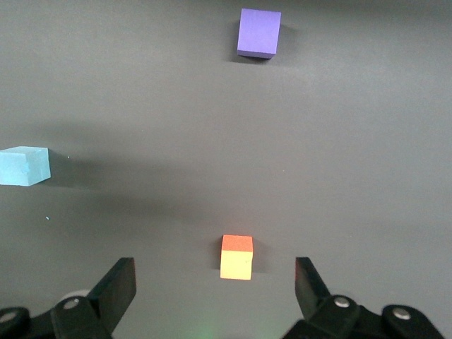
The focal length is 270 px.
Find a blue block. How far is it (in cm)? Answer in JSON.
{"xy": [24, 165], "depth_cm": 48.7}
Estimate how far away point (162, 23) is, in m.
0.469
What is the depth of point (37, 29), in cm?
48.0
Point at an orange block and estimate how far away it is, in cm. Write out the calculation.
Location: (236, 246)
Edges: (235, 278), (238, 236)
Size in pixels = √((238 - 235)² + (278 - 236)²) = 42 px
Actual size ≈ 8.1 cm
Depth = focal length × actual size / size in pixels = 270 × 8.1 / 42 = 52.1 cm
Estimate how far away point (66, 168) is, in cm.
54.5
